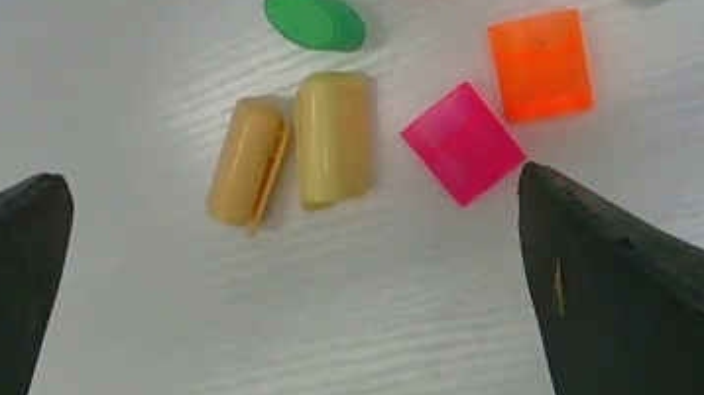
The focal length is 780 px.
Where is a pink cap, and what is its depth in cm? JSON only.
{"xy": [461, 142], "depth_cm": 23.6}
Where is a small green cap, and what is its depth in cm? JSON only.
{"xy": [317, 20], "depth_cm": 23.0}
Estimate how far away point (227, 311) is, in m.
0.275
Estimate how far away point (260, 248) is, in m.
0.270
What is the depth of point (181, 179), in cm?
27.9
